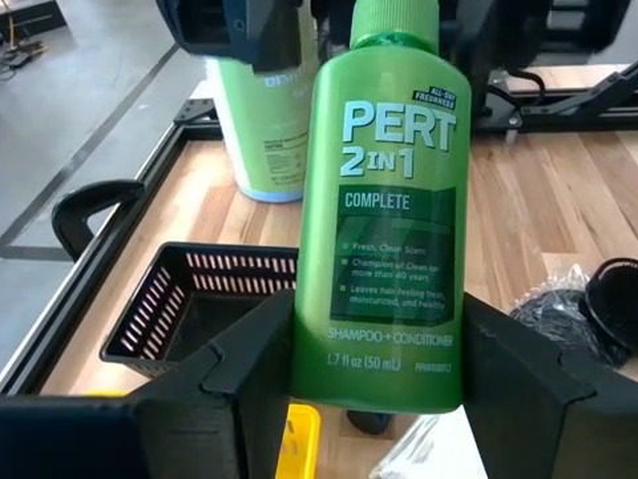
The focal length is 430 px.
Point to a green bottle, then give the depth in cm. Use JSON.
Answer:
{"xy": [388, 200], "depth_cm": 8.8}

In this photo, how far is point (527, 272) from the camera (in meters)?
0.371

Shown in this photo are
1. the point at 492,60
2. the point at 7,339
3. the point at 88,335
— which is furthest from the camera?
the point at 7,339

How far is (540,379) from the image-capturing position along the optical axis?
6.4 centimetres

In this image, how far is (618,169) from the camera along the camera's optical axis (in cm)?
45.4

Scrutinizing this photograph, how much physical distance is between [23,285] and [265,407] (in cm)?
191.4

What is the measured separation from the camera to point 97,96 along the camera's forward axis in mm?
2797

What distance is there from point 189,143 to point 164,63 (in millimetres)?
2887

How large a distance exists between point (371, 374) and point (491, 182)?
0.428m

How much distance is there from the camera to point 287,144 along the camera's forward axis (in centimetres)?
42.6

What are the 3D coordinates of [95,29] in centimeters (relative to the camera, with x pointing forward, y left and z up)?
(374.6, 192.6, 180.2)

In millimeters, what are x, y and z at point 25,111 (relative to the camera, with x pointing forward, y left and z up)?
(2753, 1848, 809)

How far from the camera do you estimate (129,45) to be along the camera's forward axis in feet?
11.102

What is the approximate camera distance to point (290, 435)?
26.7 cm

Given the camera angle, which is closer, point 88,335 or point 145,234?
point 88,335

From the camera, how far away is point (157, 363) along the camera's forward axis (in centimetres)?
28.8

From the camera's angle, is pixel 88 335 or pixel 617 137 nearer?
pixel 88 335

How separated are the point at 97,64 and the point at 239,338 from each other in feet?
12.223
